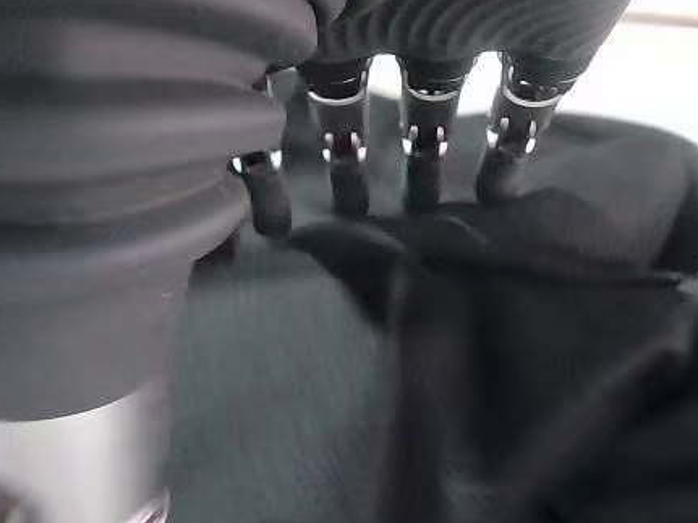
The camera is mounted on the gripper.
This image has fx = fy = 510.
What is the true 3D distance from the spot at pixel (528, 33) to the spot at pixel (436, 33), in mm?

The vector from the spot at pixel (528, 33) to the spot at pixel (436, 33) has a length of 20 mm.

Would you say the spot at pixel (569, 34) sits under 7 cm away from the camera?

nope

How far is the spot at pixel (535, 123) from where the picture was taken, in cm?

From where the picture was taken, the spot at pixel (535, 123) is about 13.8 cm away.

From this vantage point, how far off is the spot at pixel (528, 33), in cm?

The range from the camera to the spot at pixel (528, 33) is 10.6 cm.

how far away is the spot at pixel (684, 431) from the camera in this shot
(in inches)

The spot at pixel (684, 431) has a depth from the camera of 4.7 in.

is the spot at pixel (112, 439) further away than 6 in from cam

nope

